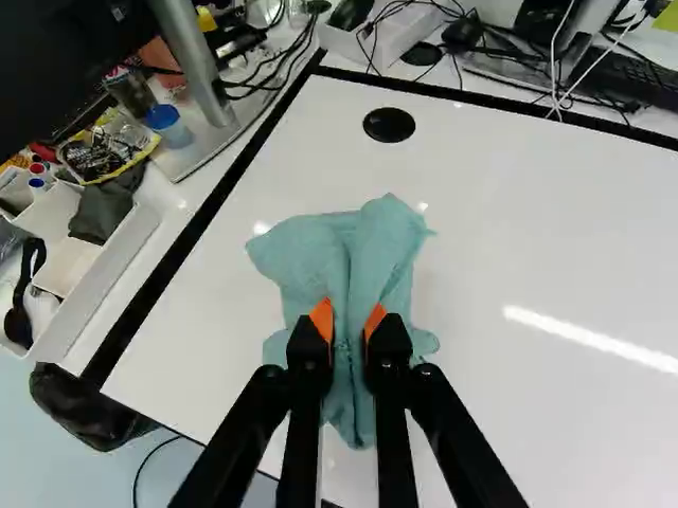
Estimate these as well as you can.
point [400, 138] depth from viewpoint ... 0.414 meters
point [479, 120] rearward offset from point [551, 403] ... 0.188 meters
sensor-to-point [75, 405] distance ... 0.613 meters
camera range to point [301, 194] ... 0.368 meters
